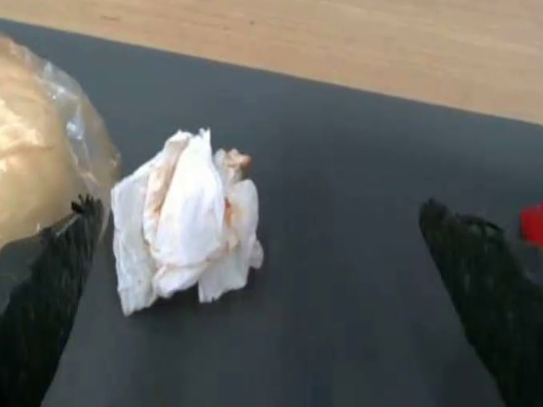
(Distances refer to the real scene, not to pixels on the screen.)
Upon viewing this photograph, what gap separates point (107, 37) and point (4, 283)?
0.672ft

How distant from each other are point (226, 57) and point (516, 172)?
7.67 inches

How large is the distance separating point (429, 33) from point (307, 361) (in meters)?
0.28

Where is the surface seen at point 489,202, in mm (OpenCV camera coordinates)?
(125, 0, 237)

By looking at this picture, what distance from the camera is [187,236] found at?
137mm

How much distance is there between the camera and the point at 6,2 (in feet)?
0.82

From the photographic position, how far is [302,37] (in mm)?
301

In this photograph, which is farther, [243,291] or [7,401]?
[243,291]

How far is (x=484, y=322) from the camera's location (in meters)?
0.10

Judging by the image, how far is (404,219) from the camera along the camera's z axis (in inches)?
8.35

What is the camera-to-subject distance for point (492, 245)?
0.333 ft

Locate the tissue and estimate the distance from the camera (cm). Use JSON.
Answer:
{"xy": [187, 217], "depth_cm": 13.8}

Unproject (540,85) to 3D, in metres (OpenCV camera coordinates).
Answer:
(0.221, -0.073, 0.344)

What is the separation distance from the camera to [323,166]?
22.0 cm

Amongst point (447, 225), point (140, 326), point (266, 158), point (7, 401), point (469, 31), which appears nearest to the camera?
point (7, 401)

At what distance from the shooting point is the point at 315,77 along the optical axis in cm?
27.3

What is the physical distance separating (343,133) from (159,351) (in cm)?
15.1

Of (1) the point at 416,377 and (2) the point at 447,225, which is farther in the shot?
(1) the point at 416,377
